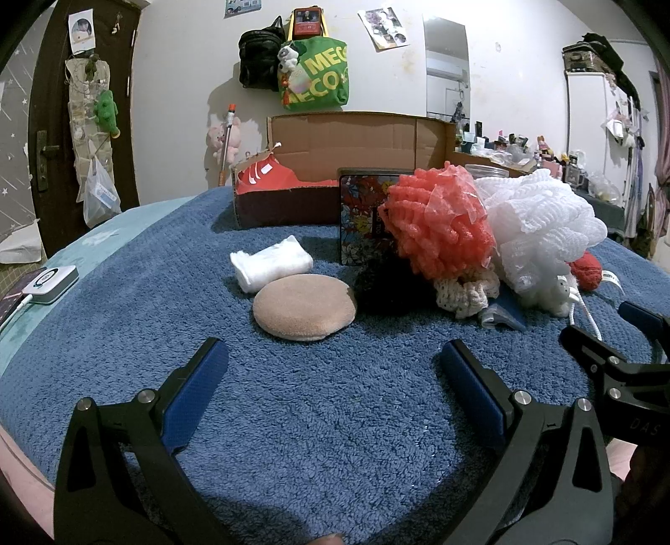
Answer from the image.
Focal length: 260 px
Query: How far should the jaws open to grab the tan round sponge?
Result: 51 millimeters
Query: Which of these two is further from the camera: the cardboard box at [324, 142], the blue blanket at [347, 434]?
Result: The cardboard box
